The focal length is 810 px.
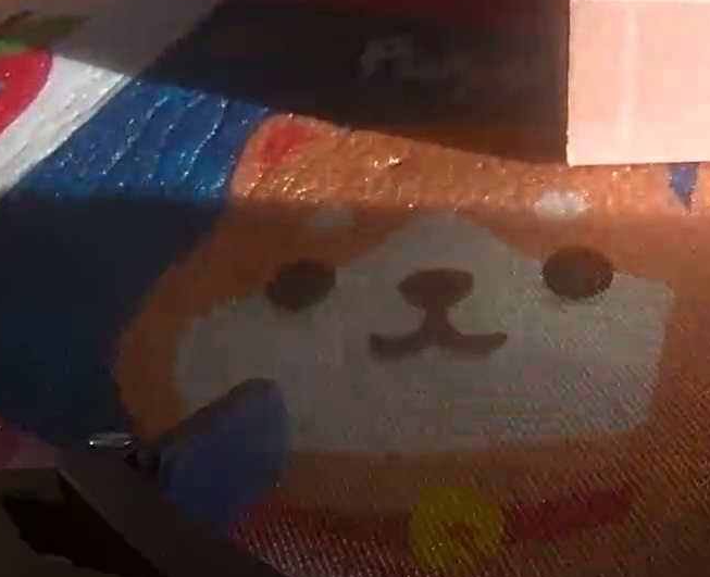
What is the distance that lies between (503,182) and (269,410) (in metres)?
0.103

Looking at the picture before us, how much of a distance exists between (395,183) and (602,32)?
69mm

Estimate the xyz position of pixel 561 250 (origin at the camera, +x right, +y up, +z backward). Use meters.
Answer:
(0.049, 0.009, -0.191)

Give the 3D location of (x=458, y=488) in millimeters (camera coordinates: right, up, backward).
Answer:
(18, -38, -150)

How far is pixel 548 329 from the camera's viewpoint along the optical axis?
0.570ft

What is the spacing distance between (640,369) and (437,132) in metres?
0.103

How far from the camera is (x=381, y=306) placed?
0.615ft

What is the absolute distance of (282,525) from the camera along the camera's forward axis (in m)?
0.149

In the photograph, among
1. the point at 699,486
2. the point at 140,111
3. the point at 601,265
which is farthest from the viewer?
the point at 140,111

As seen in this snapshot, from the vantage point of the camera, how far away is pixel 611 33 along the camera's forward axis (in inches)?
7.10

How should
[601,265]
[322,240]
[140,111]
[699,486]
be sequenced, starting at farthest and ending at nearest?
1. [140,111]
2. [322,240]
3. [601,265]
4. [699,486]

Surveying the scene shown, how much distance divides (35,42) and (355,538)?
25.8 centimetres

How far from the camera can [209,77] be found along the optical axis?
10.88 inches

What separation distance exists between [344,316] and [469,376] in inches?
1.34

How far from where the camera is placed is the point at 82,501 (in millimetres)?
91

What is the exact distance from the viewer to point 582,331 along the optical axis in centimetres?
17.2

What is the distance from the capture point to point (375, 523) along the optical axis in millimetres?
147

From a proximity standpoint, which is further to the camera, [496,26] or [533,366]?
[496,26]

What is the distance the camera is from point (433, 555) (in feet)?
0.461

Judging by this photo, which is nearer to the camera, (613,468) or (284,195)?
(613,468)

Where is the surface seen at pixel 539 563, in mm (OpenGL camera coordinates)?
(30, -49, -136)

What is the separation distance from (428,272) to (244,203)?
5.9 centimetres
